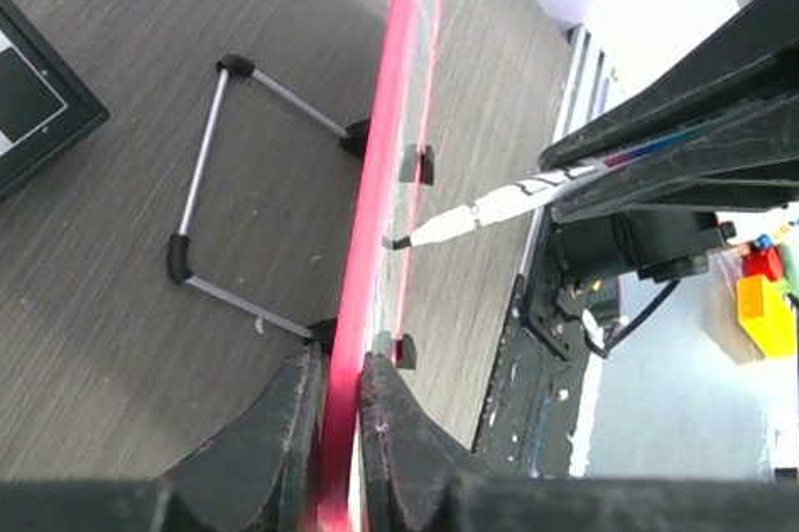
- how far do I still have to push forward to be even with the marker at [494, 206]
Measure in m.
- about 0.083 m
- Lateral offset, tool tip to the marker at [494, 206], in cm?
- 4.9 cm to the right
